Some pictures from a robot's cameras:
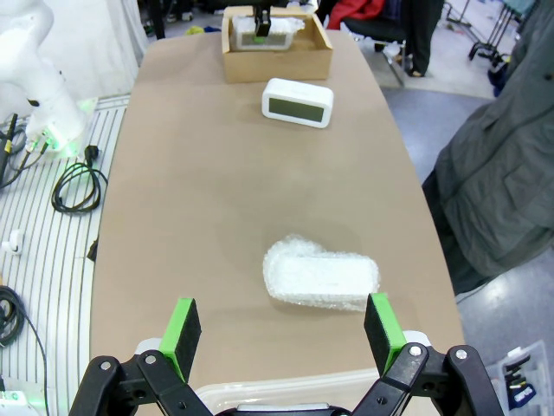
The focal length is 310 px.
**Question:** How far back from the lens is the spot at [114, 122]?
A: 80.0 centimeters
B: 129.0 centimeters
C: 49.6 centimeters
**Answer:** A

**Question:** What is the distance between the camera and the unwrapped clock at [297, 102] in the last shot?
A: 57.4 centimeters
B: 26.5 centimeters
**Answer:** A

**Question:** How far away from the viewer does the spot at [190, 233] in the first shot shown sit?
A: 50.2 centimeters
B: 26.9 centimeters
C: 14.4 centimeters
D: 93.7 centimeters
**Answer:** A

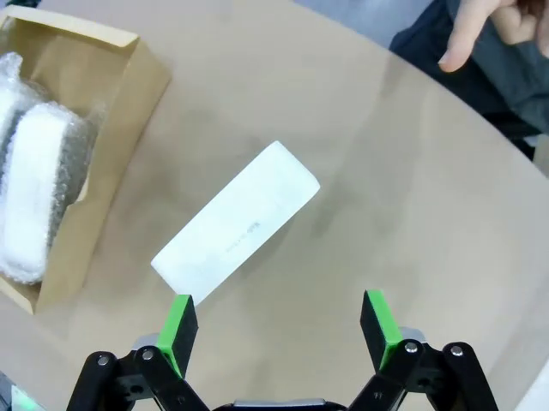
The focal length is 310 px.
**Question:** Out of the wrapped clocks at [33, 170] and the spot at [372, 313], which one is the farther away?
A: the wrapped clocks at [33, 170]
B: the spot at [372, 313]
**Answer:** A

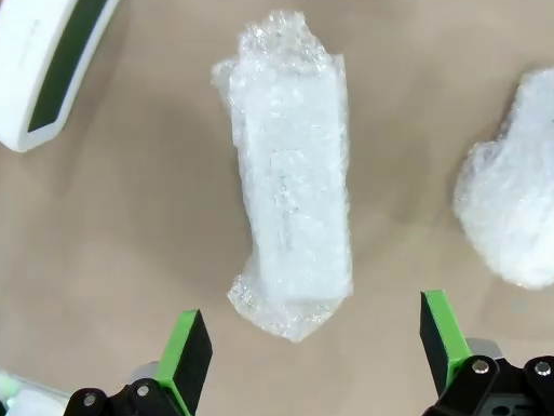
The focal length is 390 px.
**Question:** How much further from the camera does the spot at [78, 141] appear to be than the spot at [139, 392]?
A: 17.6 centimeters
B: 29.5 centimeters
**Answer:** A

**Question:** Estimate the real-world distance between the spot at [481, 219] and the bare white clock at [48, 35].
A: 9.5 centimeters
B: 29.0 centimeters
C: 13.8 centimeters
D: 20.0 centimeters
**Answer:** B

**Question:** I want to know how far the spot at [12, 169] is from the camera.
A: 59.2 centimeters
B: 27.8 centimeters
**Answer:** B

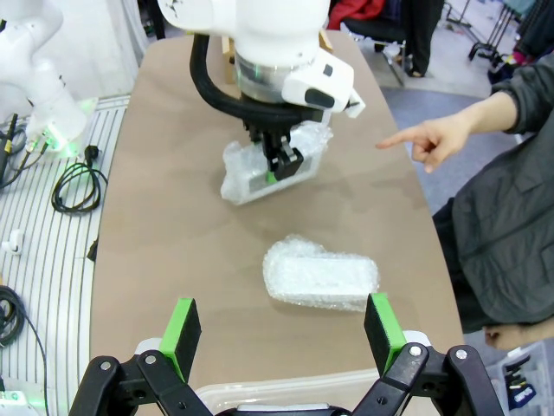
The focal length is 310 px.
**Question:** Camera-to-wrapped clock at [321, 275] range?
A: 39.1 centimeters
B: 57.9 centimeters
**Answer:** A

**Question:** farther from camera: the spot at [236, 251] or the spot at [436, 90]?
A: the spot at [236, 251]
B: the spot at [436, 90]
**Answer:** B

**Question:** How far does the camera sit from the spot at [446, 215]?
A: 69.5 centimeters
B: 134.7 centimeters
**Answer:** A

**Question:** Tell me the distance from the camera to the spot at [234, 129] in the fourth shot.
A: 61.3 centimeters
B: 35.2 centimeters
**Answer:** A

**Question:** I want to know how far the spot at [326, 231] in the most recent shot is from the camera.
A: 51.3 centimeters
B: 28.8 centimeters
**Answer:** A

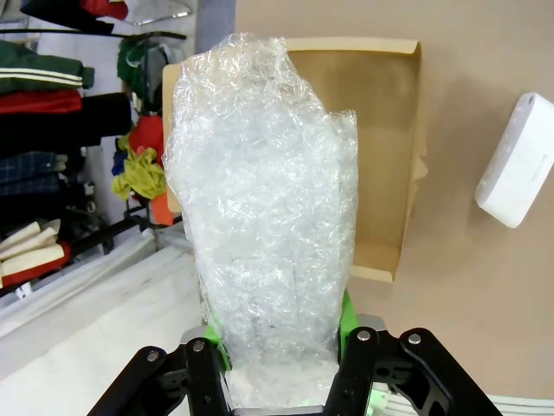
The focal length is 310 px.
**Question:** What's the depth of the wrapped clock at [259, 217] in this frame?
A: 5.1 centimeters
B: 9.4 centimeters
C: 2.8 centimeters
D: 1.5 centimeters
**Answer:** B

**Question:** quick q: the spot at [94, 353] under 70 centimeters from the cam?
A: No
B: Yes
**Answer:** A

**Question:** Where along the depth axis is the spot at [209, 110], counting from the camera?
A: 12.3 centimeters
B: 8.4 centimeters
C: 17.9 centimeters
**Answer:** B

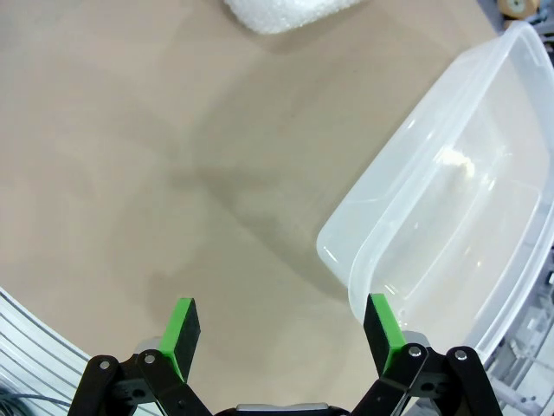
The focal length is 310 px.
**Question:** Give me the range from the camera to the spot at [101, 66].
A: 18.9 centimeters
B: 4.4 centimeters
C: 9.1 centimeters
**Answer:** A

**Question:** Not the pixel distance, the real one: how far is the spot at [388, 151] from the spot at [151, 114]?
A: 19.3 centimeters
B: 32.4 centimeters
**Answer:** A

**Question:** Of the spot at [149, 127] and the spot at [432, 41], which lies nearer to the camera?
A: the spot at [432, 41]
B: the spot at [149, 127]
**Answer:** B

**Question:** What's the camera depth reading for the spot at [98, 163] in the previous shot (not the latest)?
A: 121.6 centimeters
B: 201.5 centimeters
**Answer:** B

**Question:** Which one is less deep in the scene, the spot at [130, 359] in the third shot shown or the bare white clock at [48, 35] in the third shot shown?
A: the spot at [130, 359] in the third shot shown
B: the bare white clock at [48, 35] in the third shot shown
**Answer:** B

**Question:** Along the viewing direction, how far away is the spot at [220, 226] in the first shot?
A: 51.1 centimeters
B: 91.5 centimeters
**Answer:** A

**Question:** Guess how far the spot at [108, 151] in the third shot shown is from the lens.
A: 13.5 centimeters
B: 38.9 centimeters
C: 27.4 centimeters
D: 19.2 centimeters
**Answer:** C

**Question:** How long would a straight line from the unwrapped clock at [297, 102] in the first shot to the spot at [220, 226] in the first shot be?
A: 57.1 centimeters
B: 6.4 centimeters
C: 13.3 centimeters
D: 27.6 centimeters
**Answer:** D

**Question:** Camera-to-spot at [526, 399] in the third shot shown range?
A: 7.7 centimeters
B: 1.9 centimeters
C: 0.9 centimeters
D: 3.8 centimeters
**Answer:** A

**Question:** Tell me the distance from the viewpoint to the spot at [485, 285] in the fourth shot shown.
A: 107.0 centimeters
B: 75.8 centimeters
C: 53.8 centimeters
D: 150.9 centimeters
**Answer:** C

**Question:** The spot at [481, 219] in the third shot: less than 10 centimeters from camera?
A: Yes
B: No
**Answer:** B

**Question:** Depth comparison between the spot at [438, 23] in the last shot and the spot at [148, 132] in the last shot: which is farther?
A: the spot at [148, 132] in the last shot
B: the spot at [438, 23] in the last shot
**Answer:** B

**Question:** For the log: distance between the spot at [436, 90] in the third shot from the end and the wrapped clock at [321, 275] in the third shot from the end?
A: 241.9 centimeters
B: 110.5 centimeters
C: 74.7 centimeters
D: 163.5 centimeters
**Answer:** A

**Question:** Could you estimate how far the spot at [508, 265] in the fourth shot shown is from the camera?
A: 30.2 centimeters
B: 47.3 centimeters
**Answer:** B

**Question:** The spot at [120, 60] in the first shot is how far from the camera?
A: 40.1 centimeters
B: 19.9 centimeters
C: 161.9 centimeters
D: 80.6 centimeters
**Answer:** C

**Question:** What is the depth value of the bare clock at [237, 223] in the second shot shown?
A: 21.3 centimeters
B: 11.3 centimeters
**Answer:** A

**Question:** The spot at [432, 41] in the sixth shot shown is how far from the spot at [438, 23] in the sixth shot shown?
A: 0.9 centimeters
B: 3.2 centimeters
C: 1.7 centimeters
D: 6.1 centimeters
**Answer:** B

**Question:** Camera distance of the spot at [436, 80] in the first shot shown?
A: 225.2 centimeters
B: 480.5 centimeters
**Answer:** A

